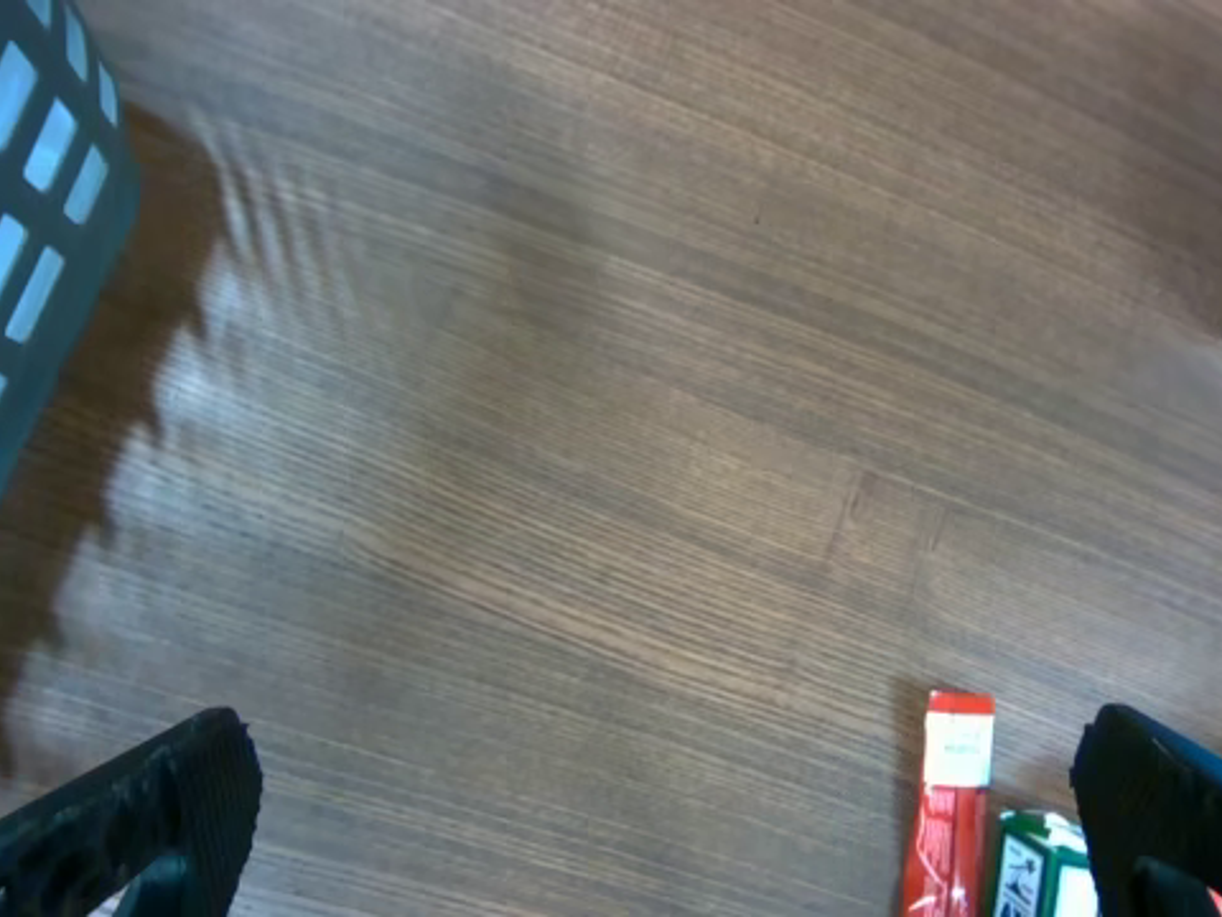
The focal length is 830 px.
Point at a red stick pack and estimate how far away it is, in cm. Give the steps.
Location: (950, 826)
Opposite edges: (919, 803), (985, 809)
Apparent size = sqrt((985 - 919)**2 + (809 - 803)**2) = 66 px
Real size ~ 2.5 cm
Distance from the camera = focal length * real size / apparent size = 830 * 2.5 / 66 = 31.4 cm
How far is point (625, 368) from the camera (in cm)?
30.7
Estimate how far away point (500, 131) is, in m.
0.310
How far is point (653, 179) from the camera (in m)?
0.318
